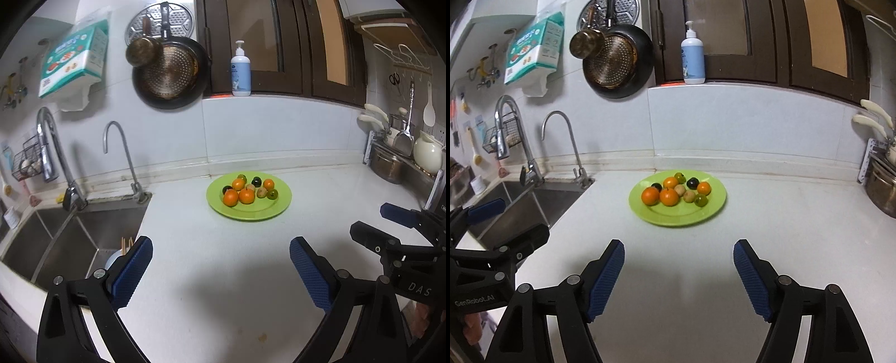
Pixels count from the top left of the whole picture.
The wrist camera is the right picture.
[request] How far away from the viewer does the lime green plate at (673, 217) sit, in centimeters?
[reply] 36.3 centimeters
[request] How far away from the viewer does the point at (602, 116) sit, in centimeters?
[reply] 53.9 centimeters
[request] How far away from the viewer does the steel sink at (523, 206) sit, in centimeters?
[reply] 48.7 centimeters
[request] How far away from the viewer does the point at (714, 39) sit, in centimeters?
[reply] 43.2 centimeters
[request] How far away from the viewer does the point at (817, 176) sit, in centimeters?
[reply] 45.8 centimeters
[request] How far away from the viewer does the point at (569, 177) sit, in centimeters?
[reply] 62.0 centimeters
